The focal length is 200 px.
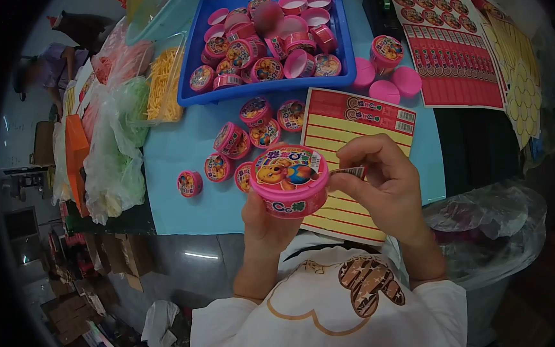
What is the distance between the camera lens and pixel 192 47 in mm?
377

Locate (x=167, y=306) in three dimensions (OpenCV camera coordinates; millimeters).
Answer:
(-1042, 1185, 1279)

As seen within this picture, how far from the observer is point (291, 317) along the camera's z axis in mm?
185

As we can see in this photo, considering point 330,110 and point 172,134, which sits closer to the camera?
point 330,110

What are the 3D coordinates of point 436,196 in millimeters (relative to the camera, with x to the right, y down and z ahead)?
(330, 47, 310)

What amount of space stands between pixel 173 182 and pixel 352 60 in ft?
1.642

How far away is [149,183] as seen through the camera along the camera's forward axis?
1.663 feet

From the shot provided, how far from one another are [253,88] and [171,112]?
0.241m

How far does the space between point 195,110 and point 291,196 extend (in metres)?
0.420

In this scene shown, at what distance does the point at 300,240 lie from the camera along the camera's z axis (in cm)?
40.8

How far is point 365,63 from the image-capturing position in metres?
0.327

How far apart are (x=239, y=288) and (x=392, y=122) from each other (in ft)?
1.376

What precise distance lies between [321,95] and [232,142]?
0.187 m

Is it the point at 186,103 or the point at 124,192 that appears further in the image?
the point at 124,192

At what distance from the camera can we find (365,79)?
335 millimetres

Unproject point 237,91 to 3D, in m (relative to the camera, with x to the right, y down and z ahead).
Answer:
(-0.081, -0.162, 0.361)

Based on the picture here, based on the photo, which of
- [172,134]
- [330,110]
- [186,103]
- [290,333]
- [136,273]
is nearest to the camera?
[290,333]

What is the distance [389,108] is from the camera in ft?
1.009

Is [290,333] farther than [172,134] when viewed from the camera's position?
No

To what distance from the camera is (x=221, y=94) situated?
0.370 metres

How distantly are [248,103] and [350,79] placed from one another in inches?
8.11

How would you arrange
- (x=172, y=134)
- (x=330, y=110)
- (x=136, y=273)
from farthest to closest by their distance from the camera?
(x=136, y=273) > (x=172, y=134) > (x=330, y=110)

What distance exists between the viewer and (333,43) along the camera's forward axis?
0.315 metres
